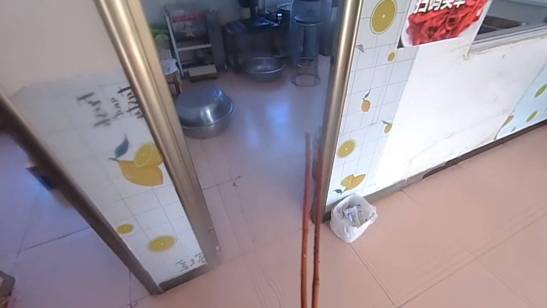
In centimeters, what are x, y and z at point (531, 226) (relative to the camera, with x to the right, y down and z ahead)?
(163.2, 45.7, 152.4)

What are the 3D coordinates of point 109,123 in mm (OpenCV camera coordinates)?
(-449, -83, 700)

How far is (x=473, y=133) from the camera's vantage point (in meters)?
1.761

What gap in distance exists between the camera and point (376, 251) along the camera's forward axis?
1427mm

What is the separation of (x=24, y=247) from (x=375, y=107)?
2160 millimetres

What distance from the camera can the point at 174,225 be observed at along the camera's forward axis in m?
1.057

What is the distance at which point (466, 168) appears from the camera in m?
1.948

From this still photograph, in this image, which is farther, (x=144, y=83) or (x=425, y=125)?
(x=425, y=125)

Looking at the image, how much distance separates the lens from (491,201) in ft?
5.893

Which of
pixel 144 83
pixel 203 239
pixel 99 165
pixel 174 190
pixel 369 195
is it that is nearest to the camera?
pixel 144 83

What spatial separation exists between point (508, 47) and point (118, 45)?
173.8cm

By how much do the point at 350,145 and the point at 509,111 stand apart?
4.950 feet

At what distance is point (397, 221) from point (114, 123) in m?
1.535

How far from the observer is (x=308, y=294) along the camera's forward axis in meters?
0.326

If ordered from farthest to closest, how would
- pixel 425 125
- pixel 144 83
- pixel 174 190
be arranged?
pixel 425 125 > pixel 174 190 > pixel 144 83

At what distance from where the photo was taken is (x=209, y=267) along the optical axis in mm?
1374

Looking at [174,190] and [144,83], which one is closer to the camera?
[144,83]

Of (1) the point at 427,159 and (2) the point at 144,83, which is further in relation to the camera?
(1) the point at 427,159

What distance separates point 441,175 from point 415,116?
0.848 meters

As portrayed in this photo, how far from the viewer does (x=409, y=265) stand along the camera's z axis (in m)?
1.338

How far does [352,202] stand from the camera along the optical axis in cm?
154.3

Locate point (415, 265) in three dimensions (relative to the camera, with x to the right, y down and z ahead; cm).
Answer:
(77.8, 60.8, 133.5)

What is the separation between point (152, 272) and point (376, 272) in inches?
45.12
